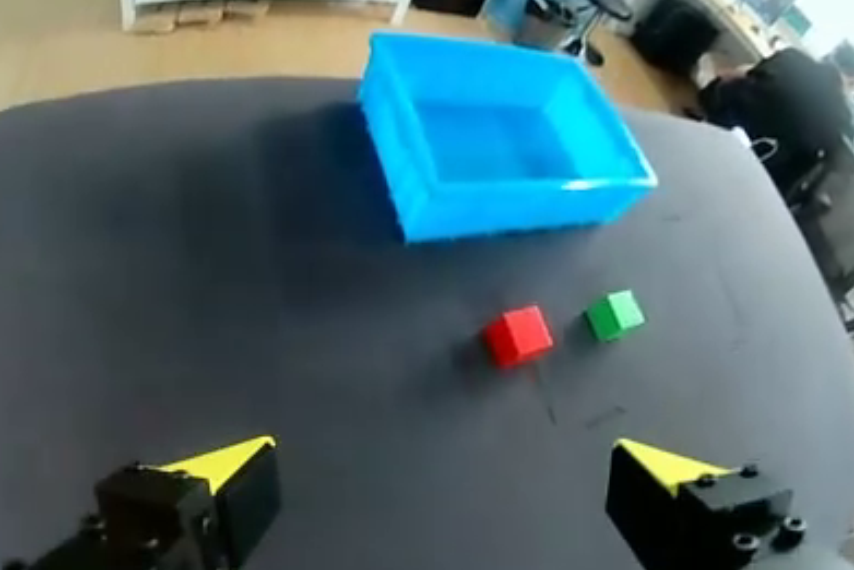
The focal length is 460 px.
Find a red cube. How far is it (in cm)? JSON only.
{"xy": [516, 339], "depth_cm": 29.3}
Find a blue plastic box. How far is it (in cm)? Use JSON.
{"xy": [496, 138], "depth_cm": 42.0}
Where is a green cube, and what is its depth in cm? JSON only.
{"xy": [612, 317], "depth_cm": 34.0}
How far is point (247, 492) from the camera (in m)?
0.09
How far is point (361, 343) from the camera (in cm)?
28.6
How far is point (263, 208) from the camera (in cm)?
30.6
